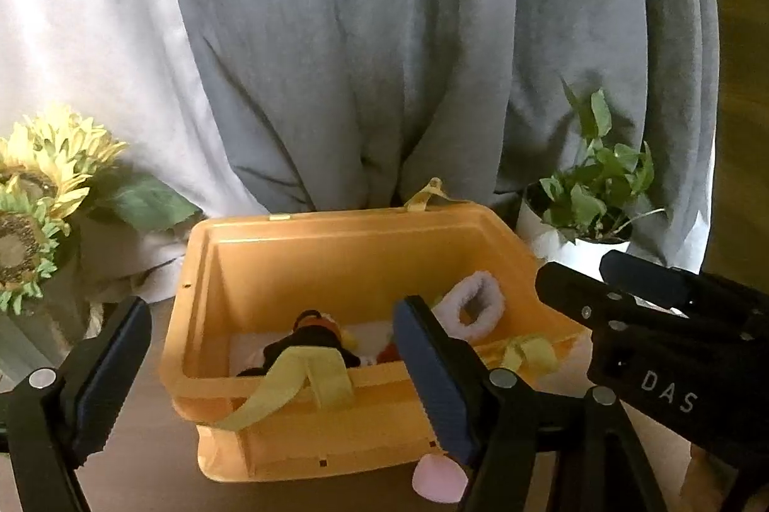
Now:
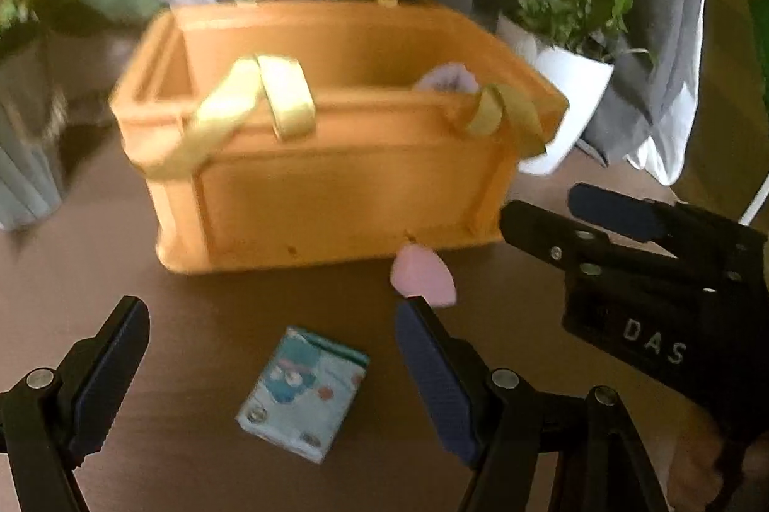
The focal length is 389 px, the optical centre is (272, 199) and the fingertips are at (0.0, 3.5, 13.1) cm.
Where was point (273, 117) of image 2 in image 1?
[315, 396]
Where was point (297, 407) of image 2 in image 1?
out of view
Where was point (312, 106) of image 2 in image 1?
[350, 386]
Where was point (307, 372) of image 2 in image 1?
out of view
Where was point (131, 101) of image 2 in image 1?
[181, 373]
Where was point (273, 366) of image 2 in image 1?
out of view
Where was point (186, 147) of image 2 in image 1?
[235, 418]
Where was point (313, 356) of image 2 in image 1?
out of view
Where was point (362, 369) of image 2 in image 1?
out of view
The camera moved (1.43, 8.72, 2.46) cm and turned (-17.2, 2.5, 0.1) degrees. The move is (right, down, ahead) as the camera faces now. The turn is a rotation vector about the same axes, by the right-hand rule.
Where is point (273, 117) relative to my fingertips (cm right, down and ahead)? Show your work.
Same point in image 1: (315, 396)
Lens distortion: too large to triangulate
Depth by eye ≈ 18.5 cm
Right of the camera = (x - centre x) × depth / focal length = (273 - 272) × 18.5 / 389 = 0.0 cm
Down from the camera = (y - centre y) × depth / focal length = (117 - 199) × 18.5 / 389 = -3.9 cm
Offset = (right, down, depth) - fingertips = (0.0, -3.9, 18.5) - (0.0, 3.5, 13.1) = (0.0, -7.4, 5.4) cm
Between the fingers? no
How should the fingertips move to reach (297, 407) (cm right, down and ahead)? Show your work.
Same point in image 1: out of view, so can't triangulate
Depth by eye ≈ 18.6 cm
Right of the camera ≈ 1.3 cm
Down from the camera ≈ 11.1 cm
Offset = (right, down, depth) - fingertips = (1.3, 11.1, 18.6) - (0.0, 3.5, 13.1) = (1.3, 7.6, 5.5) cm
Between the fingers? no
